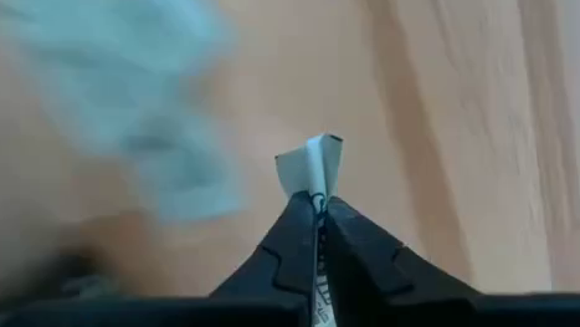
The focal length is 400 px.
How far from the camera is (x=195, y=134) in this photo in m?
0.146

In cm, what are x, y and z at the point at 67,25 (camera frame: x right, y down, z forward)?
(-7.6, -4.7, 13.3)

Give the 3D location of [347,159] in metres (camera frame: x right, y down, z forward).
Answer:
(0.020, -0.002, 0.145)

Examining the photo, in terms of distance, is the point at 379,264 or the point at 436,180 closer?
the point at 379,264

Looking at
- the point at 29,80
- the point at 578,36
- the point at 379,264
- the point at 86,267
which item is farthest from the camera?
the point at 86,267

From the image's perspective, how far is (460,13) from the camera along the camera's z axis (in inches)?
4.82

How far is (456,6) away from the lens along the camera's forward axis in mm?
122

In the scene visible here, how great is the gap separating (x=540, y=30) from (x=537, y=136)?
0.035m

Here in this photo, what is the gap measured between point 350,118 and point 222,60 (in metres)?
0.048

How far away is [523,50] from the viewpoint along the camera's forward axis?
0.411 feet

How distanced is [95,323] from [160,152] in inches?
4.69

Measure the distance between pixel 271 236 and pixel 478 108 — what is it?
3.61 inches

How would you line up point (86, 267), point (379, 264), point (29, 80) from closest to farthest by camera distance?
point (379, 264) < point (29, 80) < point (86, 267)

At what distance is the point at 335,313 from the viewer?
9.0cm

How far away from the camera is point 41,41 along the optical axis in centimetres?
13.6

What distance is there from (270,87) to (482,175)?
81mm

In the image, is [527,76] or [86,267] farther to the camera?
[86,267]

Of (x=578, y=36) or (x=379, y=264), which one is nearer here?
(x=379, y=264)

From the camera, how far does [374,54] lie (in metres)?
0.130

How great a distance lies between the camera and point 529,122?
13.4cm

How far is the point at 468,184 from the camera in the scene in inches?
5.72

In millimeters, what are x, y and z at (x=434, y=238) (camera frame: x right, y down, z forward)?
(55, 28, 155)

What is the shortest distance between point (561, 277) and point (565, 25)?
96 mm
